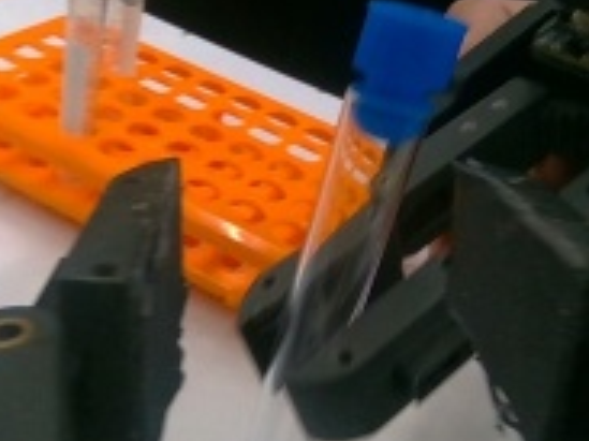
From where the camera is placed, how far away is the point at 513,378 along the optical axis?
0.287 feet

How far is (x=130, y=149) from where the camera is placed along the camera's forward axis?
320mm

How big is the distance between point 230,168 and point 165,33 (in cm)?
24.8

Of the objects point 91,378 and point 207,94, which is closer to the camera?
point 91,378

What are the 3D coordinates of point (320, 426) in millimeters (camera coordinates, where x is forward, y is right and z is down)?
(128, 4, 37)

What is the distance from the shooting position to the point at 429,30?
0.108 m

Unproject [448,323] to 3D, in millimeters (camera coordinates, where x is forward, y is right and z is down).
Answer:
(130, 28, 19)

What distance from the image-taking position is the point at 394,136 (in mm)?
116

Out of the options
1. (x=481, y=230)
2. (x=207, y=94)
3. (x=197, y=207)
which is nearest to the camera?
(x=481, y=230)

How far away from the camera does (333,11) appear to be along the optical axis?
1.119 metres

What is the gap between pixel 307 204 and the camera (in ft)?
1.055

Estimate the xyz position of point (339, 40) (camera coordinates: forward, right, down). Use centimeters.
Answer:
(113.4, 7.1, -29.2)

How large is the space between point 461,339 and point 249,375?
17.6 cm

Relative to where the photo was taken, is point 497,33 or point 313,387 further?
point 497,33

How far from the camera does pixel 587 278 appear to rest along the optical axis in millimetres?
74

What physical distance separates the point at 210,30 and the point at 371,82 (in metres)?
1.209

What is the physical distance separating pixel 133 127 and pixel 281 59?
0.908 meters

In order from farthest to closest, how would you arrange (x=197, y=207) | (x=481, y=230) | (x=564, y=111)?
(x=197, y=207), (x=564, y=111), (x=481, y=230)

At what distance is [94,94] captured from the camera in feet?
1.017

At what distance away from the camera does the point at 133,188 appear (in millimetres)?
95

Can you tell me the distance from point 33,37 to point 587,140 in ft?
1.037

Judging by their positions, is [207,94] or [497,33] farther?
[207,94]

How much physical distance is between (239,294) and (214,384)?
0.040 meters
